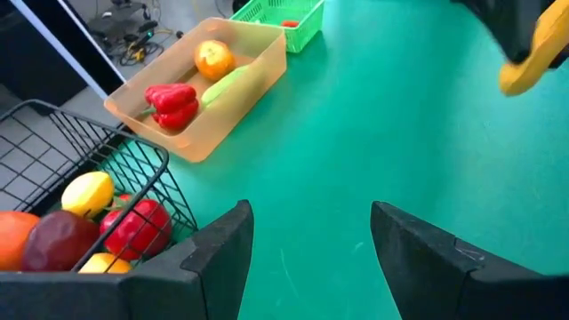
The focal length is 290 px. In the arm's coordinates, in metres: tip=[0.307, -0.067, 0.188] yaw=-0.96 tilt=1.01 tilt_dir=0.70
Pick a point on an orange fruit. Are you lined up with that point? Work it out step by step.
Orange fruit: pixel (19, 222)
Spot straight below the gripper: (332, 313)
Error right in the picture ~ -0.353 m
Error up in the picture ~ 0.098 m
Picture right, in the arm's axes = (cos(yaw), sin(yaw)) = (cos(-0.96), sin(-0.96)) = (0.574, -0.819)
Picture up, in the arm's axes = (-sin(yaw), cos(yaw)) = (0.819, 0.574)
Move = error right * picture right + error up * picture up = -0.353 * (0.574, -0.819) + 0.098 * (0.819, 0.574) = (-0.122, 0.345) m
New position = tip + move = (0.307, -0.067) + (-0.122, 0.345) = (0.185, 0.278) m
Length of the move = sqrt((-0.122)**2 + 0.345**2) = 0.366 m
Lined up (within 0.02 m)? 0.366 >= 0.02, so no
